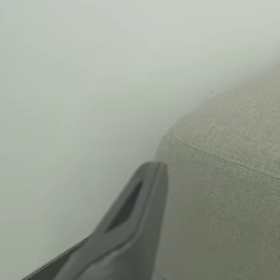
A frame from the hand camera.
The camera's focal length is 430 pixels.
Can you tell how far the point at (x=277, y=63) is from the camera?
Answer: ~119.5 centimetres
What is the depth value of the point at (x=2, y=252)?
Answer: ~78.1 centimetres
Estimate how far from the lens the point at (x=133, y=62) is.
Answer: ~84.7 centimetres
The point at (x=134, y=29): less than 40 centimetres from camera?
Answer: Nope
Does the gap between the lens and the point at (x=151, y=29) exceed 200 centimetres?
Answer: Nope
